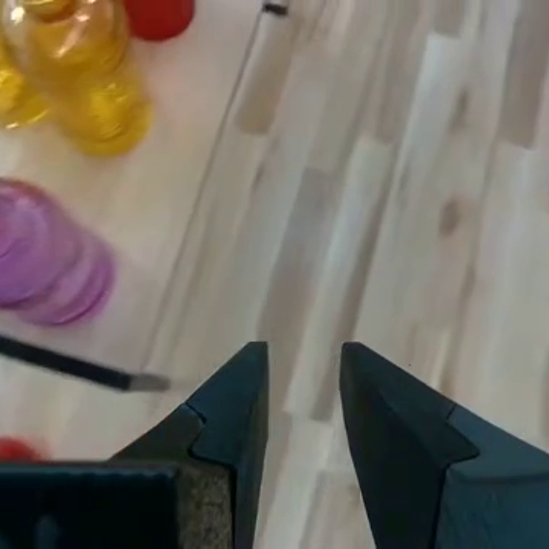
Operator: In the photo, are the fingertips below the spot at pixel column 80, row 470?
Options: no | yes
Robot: no
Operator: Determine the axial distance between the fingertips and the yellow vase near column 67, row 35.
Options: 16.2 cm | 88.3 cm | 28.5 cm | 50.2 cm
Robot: 16.2 cm
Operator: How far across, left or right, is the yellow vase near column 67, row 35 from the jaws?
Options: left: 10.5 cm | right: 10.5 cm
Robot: left: 10.5 cm
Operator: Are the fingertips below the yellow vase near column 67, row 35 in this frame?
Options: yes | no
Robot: yes
